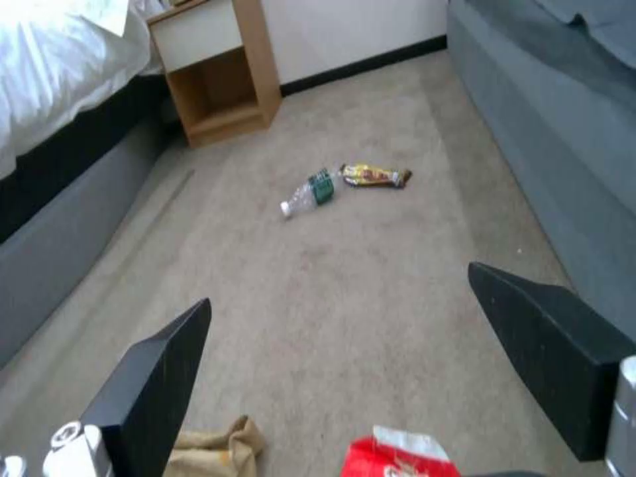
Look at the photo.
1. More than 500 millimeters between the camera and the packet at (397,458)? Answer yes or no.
no
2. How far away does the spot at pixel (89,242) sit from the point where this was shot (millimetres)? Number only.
1031
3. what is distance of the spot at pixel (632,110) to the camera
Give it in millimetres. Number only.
313
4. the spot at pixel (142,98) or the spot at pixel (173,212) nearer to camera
spot at pixel (173,212)
